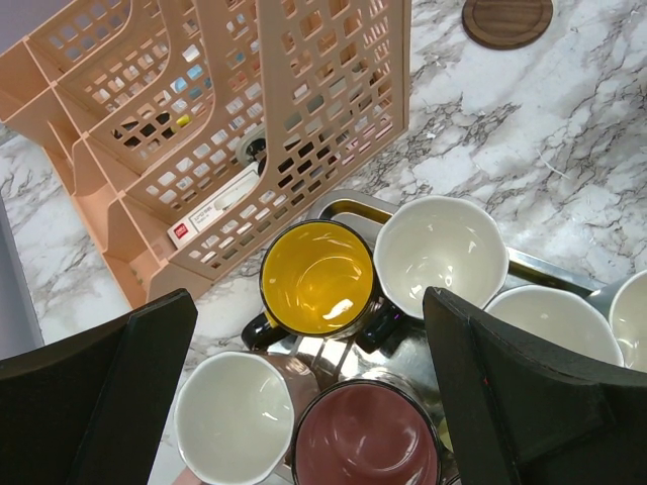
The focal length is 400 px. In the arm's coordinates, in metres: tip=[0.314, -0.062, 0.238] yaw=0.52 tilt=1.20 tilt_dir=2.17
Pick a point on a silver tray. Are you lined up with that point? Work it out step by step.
Silver tray: at (336, 361)
Spot straight below the gripper: (364, 344)
Error right in the image ≈ -0.026 m
Error up in the image ≈ -0.014 m
Image right, in the arm's axes = (cos(yaw), sin(yaw)) = (cos(0.52), sin(0.52)) = (0.868, 0.497)
Image up, in the arm's axes = (-sin(yaw), cos(yaw)) = (-0.497, 0.868)
Move = error right · image right + error up · image up = -0.026 · (0.868, 0.497) + (-0.014) · (-0.497, 0.868) = (-0.016, -0.025) m
Target = tip + move = (0.314, -0.062) + (-0.016, -0.025) = (0.298, -0.087) m
Distance to move = √((-0.016)² + (-0.025)²) = 0.030 m
Lined up (within 0.02 m)? 0.030 ≥ 0.02, so no
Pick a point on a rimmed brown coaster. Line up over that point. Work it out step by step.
Rimmed brown coaster: at (499, 24)
Spot straight below the gripper: (364, 344)
Error right in the image ≈ 0.157 m
Error up in the image ≈ 0.322 m
Image right, in the arm's axes = (cos(yaw), sin(yaw)) = (cos(0.52), sin(0.52)) = (0.868, 0.497)
Image up, in the arm's axes = (-sin(yaw), cos(yaw)) = (-0.497, 0.868)
Move = error right · image right + error up · image up = 0.157 · (0.868, 0.497) + 0.322 · (-0.497, 0.868) = (-0.024, 0.358) m
Target = tip + move = (0.314, -0.062) + (-0.024, 0.358) = (0.290, 0.296) m
Distance to move = √((-0.024)² + 0.358²) = 0.359 m
Lined up before the move (within 0.02 m)? 0.359 ≥ 0.02, so no
